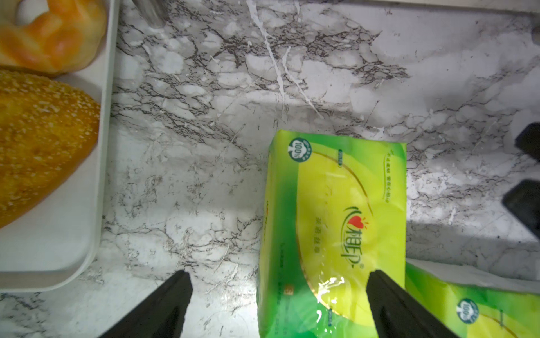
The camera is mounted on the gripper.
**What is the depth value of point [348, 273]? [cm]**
11.2 centimeters

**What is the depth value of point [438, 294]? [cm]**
13.5 centimeters

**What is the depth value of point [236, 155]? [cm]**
17.8 centimeters

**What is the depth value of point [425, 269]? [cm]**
16.1 centimeters

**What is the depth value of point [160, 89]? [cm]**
17.2 centimeters

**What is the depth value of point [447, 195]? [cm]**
20.6 centimeters

